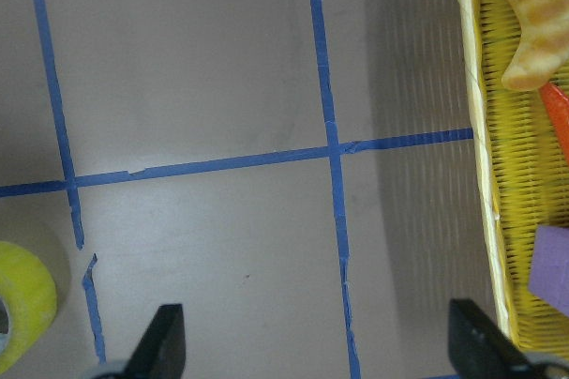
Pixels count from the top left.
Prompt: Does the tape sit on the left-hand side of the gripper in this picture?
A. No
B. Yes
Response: B

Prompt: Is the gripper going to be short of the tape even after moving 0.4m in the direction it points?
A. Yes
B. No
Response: B

